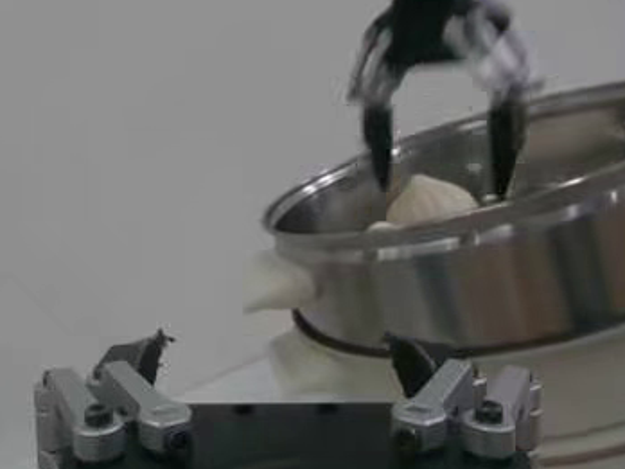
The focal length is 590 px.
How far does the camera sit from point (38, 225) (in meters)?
0.62

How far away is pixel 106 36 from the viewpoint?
0.59 metres

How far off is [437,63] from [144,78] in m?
0.37

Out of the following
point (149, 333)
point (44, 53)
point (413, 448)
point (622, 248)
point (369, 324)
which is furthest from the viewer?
point (149, 333)

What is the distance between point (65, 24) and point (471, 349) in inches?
20.04

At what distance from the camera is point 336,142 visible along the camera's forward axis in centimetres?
69.3

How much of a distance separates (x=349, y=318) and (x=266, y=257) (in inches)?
3.07

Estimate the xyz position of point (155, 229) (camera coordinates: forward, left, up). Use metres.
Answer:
(0.655, 0.179, 0.006)

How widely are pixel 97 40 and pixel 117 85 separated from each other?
50 mm

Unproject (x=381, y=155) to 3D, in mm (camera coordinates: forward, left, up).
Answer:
(422, -47, 56)

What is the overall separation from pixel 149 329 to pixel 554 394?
477mm

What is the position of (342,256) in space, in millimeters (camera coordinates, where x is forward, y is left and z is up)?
(340, -16, -12)

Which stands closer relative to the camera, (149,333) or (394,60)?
(394,60)

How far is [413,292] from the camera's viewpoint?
0.32 metres

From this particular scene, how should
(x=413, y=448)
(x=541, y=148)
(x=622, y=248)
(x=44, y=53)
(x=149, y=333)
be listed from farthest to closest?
(x=149, y=333) > (x=44, y=53) > (x=541, y=148) > (x=622, y=248) > (x=413, y=448)

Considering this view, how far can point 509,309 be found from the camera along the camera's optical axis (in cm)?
31.1

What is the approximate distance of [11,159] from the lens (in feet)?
1.95

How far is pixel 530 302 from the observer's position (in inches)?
12.14

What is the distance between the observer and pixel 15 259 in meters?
0.62

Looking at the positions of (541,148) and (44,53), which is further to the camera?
(44,53)

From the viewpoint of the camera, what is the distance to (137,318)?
0.67 meters

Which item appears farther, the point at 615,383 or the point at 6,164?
the point at 6,164

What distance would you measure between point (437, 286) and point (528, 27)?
20.90 inches
